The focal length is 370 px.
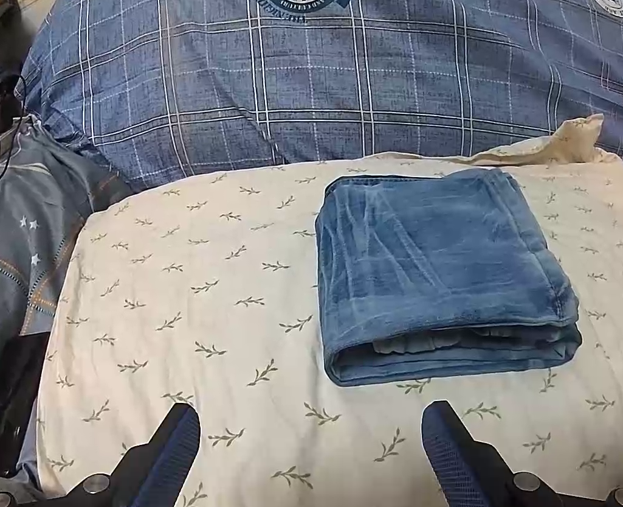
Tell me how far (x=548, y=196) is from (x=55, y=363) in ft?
2.330

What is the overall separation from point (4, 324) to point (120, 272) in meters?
0.180

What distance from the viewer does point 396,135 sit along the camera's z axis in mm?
569

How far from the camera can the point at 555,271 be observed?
27.7 cm

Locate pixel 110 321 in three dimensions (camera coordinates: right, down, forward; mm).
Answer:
(-223, 70, 369)

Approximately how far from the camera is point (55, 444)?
0.248 m

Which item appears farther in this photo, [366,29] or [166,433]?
[366,29]

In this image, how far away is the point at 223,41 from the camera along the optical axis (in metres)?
0.578

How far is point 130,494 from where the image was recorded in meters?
0.065

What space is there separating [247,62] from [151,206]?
0.976 feet

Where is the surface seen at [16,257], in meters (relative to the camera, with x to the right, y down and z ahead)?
(-0.420, -0.010, 0.415)

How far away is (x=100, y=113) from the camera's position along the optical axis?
607 mm

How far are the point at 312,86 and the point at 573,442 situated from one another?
587 mm

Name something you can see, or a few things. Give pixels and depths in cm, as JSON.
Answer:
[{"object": "folded pants", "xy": [445, 282], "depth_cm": 29.7}, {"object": "cream quilt", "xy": [244, 319], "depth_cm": 36.1}]

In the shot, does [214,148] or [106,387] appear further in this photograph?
[214,148]

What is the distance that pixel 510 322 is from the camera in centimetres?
25.7

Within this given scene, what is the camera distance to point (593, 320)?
1.008ft

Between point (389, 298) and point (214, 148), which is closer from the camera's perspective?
point (389, 298)
